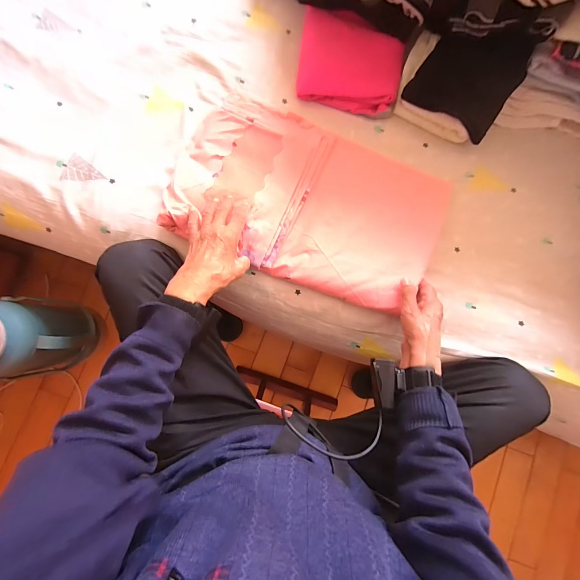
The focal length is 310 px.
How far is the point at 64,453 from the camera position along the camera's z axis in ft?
0.904

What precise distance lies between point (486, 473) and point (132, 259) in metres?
1.176

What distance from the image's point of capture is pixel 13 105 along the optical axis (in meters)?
0.553

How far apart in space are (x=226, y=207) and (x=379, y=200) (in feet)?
0.912

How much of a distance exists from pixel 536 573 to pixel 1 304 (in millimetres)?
1573

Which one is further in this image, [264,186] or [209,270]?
[264,186]

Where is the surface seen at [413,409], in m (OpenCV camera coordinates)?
(0.162, 0.157, 0.407)

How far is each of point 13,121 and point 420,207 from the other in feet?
2.416

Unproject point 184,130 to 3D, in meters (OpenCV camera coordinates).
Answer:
(-0.196, -0.297, 0.577)

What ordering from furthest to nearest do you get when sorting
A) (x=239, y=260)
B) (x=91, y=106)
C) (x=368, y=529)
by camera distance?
(x=91, y=106), (x=239, y=260), (x=368, y=529)

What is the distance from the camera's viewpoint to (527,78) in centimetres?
57.6

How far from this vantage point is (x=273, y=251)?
0.530 m

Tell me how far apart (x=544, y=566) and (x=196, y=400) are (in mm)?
1202

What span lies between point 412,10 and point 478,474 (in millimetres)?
1224

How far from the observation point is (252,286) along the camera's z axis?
556 millimetres

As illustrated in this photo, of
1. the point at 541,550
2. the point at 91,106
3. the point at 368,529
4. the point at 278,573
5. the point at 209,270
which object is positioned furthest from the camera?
the point at 541,550

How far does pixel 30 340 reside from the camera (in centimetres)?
63.2

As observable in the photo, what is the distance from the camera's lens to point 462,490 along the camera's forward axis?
346 mm

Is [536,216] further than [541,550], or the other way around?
[541,550]

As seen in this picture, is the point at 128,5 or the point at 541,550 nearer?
the point at 128,5

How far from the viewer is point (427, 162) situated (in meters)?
0.613

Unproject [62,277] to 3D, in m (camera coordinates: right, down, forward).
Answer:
(-0.673, -0.036, 0.918)

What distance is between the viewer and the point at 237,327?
2.983ft
